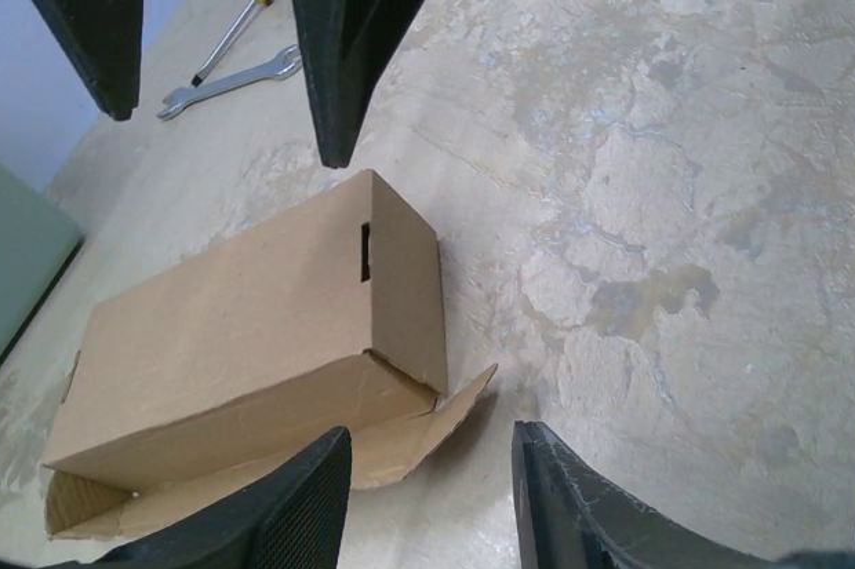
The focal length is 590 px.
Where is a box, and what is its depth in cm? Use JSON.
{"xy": [273, 343], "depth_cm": 23.1}
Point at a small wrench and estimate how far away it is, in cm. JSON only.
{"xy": [277, 69], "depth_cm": 46.0}
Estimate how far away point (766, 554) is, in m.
0.17
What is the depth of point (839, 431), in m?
0.18
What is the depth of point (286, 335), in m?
0.23
